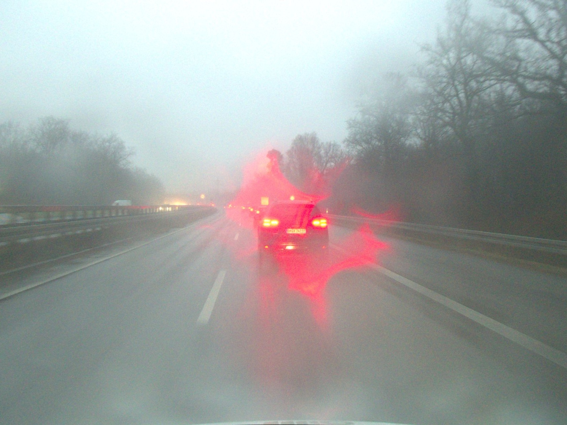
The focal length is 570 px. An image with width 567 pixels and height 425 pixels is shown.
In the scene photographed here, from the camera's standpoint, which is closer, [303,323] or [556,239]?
[303,323]

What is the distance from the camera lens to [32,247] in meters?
14.0

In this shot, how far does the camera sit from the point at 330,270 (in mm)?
13583

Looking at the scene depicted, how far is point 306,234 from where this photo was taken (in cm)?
1361

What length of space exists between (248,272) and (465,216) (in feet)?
75.2

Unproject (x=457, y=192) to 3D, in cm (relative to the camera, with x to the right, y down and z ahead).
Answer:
(1028, -114, 3383)

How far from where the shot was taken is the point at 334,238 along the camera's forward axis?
13.8m

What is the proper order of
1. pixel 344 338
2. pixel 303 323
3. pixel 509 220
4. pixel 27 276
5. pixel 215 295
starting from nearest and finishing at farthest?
pixel 344 338 → pixel 303 323 → pixel 215 295 → pixel 27 276 → pixel 509 220

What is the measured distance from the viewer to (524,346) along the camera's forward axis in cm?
644

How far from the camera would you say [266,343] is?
643cm

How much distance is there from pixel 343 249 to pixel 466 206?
21.7 metres

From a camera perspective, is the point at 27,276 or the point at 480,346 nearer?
the point at 480,346

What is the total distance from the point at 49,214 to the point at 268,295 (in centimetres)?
809

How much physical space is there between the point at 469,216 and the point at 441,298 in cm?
2535

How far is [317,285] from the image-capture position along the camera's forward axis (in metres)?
13.6

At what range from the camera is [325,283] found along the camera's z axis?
44.8 ft

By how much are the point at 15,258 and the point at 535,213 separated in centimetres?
1936

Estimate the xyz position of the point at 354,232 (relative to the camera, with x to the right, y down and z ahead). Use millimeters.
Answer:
(1697, 454, 13689)

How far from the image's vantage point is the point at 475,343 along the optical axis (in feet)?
20.5

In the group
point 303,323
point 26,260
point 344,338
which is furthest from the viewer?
point 26,260

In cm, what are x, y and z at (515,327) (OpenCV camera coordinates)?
(298, 141, 739)

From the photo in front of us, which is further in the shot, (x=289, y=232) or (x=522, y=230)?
(x=522, y=230)

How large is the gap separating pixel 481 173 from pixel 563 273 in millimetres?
51416
